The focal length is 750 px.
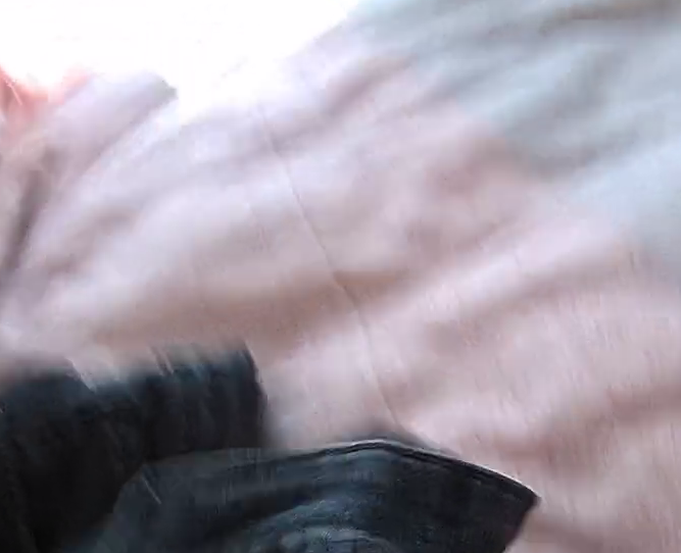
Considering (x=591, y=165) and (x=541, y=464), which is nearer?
(x=541, y=464)

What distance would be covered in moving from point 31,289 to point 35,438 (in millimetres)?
425

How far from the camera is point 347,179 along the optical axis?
415 millimetres

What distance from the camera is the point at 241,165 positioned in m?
0.52

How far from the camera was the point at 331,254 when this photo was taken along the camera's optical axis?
371 mm

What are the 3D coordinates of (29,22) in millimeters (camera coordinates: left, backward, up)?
(727, -1665, 648)

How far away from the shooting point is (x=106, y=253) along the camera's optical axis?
55.1 centimetres

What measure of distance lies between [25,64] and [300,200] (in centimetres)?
153.5

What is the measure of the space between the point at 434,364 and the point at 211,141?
1.238ft

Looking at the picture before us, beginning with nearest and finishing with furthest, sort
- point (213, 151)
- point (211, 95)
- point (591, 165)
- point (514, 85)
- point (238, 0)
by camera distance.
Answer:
1. point (591, 165)
2. point (514, 85)
3. point (213, 151)
4. point (211, 95)
5. point (238, 0)

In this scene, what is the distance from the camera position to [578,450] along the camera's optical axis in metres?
0.20

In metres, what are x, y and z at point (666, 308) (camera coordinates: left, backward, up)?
(-0.096, -0.212, -0.006)

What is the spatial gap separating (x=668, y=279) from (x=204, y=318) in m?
0.25

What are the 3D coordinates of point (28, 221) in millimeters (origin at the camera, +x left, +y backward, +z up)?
(360, -839, 77)

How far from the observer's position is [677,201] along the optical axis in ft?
0.79

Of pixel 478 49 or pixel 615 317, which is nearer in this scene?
pixel 615 317

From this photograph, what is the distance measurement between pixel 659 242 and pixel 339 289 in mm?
154

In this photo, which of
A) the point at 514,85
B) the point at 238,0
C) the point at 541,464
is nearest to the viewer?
the point at 541,464

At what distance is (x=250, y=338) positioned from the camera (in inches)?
14.24

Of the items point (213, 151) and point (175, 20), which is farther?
point (175, 20)

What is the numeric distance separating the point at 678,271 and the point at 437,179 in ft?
0.53

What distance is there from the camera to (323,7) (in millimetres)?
701

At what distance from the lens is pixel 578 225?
0.888ft
